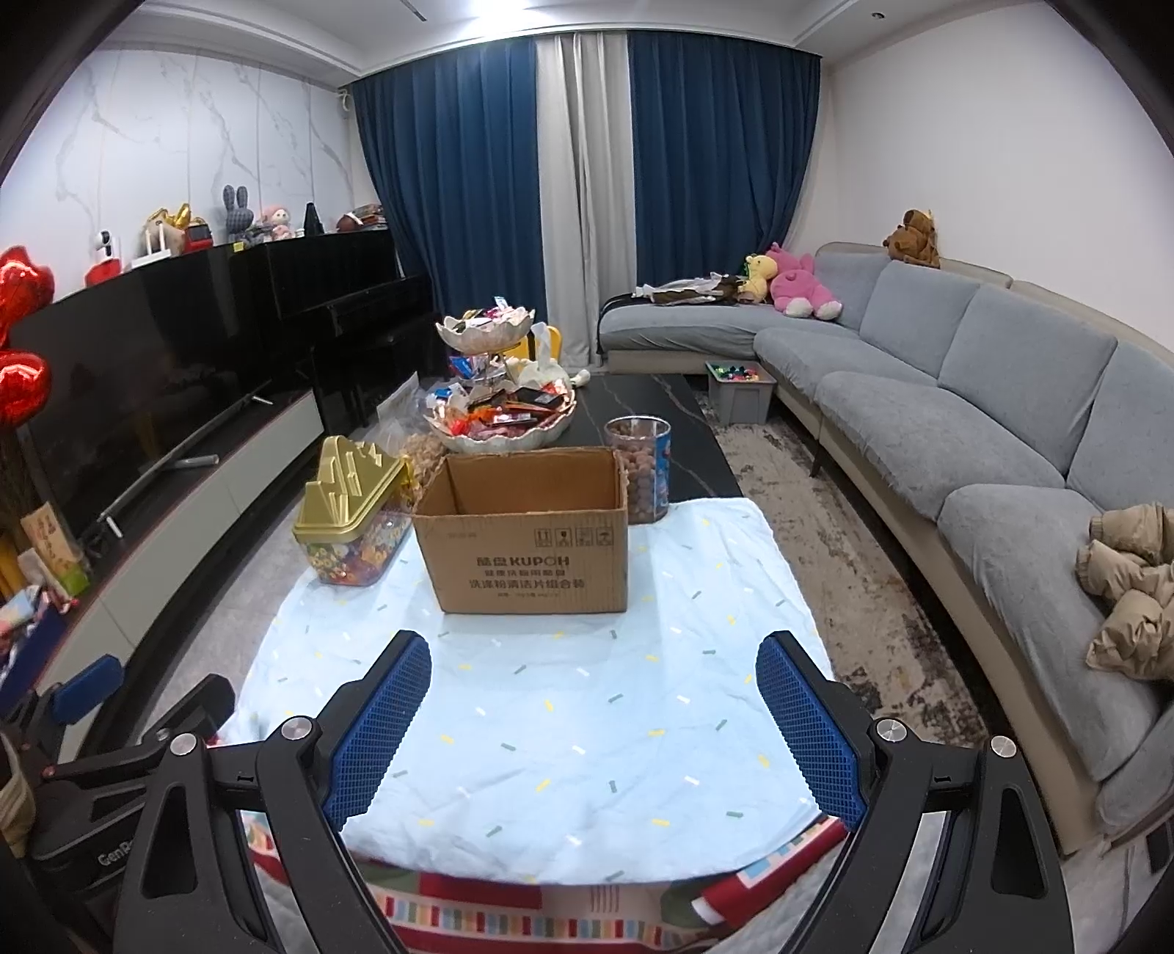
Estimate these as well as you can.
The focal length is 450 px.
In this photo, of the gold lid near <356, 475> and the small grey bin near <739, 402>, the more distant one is the small grey bin.
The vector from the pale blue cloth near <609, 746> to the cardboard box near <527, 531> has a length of 230 millimeters.
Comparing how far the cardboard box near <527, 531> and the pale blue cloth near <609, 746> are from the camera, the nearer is the pale blue cloth.
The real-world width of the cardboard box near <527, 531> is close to 226 millimeters.
